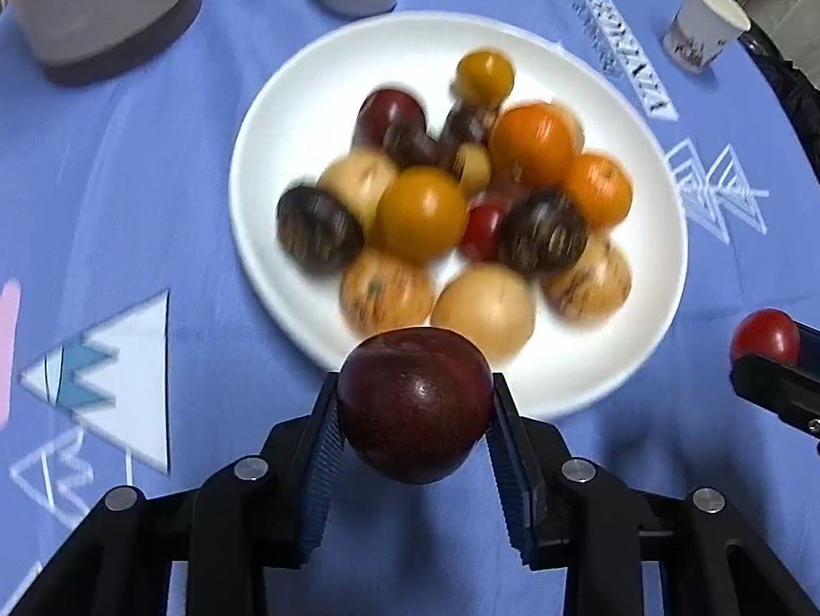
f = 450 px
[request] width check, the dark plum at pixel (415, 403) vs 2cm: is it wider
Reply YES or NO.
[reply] YES.
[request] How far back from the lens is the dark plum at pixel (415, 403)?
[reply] Close to 9.2cm.
